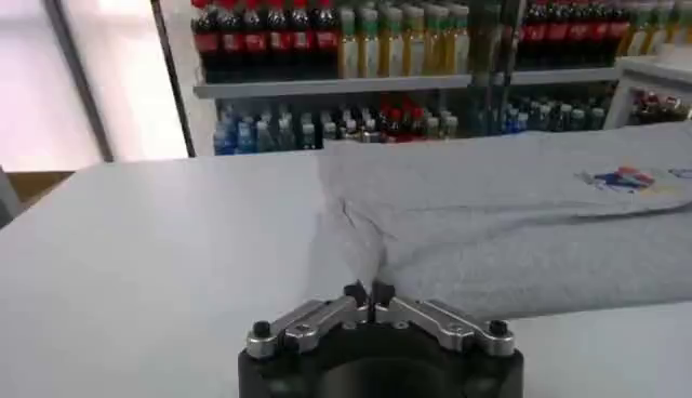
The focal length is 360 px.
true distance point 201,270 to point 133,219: 11.1 cm
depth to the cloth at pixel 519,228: 27.9 cm
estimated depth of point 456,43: 112.9 cm
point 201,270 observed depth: 25.4 cm
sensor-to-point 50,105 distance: 166.5 cm
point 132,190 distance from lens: 36.2 cm
